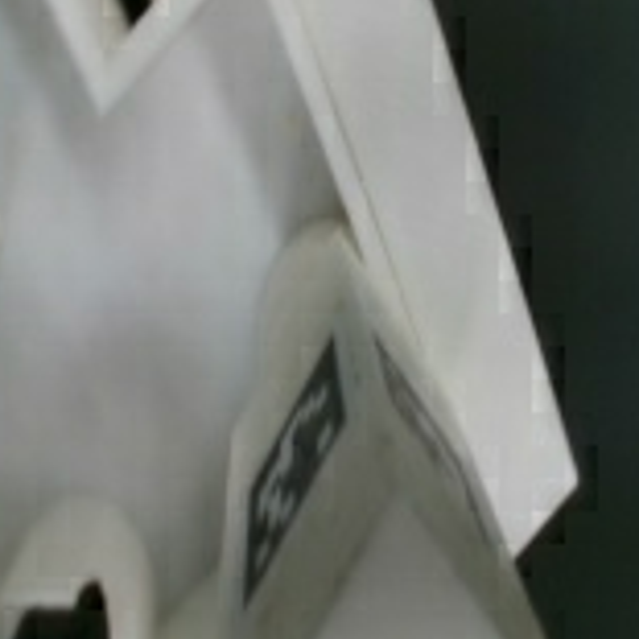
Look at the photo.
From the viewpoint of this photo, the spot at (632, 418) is 16.7 centimetres away.
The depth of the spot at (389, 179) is 12.2 centimetres.
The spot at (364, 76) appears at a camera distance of 11.9 centimetres.
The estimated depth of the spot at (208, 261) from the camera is 14.9 centimetres.
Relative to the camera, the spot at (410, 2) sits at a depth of 11.7 centimetres.
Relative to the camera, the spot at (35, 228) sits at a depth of 14.5 centimetres.
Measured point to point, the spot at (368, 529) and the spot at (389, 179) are 6.3 centimetres apart.
